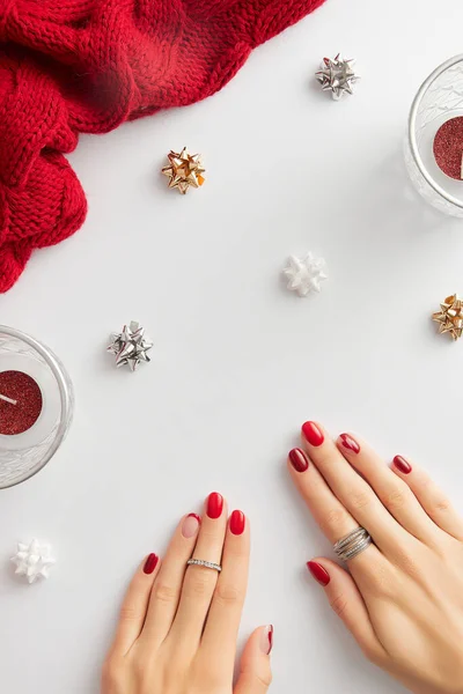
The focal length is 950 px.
How far is the surface at (298, 165) from where the picture was taken? Answer: 50.5 centimeters
I want to know how far the surface at (2, 496) is from the camera. Answer: 50.7 centimeters
i need the depth for the silver decorative bow located at (130, 346) Answer: 49.8 centimeters
I'd like the distance from the camera to the surface at (183, 212). Answer: 50.4 centimeters
Quick check: how far is the surface at (183, 212) from the silver decorative bow located at (130, 346)? Answer: 7.7 centimeters
Quick one: depth of the surface at (265, 211)? Answer: 50.6 centimeters
